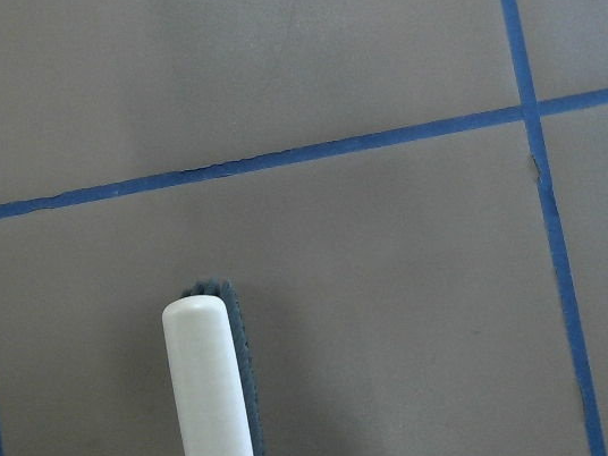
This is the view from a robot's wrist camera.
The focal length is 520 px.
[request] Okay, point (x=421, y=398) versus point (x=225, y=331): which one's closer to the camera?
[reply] point (x=225, y=331)
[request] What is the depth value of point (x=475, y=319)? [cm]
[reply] 35.6cm
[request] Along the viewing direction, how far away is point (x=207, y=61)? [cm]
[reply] 36.3cm
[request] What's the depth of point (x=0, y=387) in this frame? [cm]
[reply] 36.7cm
